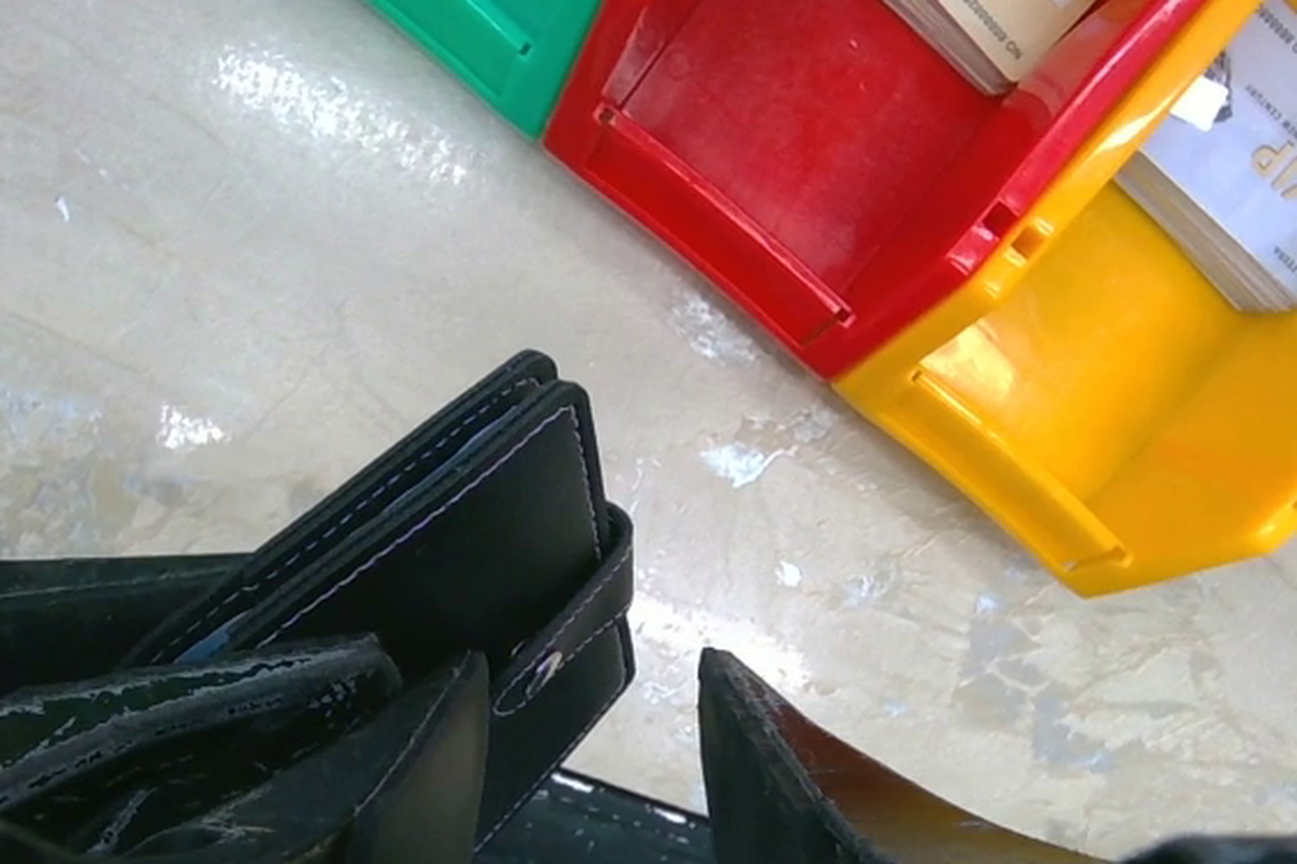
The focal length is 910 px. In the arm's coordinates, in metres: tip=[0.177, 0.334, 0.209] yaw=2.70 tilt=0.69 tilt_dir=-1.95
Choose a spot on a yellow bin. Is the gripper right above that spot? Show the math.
Yellow bin: pixel (1127, 420)
Spot straight below the gripper: (594, 639)
Gap right in the picture: about 0.183 m
Gap up in the picture: about 0.034 m
Picture right, in the arm's axes = (cos(yaw), sin(yaw)) = (cos(2.70), sin(2.70)) = (-0.904, 0.427)
Picture up, in the arm's axes = (-sin(yaw), cos(yaw)) = (-0.427, -0.904)
Move = gap right * picture right + gap up * picture up = 0.183 * (-0.904, 0.427) + 0.034 * (-0.427, -0.904) = (-0.180, 0.047) m
Goal = tip + move = (0.177, 0.334) + (-0.180, 0.047) = (-0.003, 0.381) m
Distance to move = sqrt((-0.180)^2 + 0.047^2) = 0.186 m
Lined up (within 0.02 m)? 0.186 >= 0.02, so no
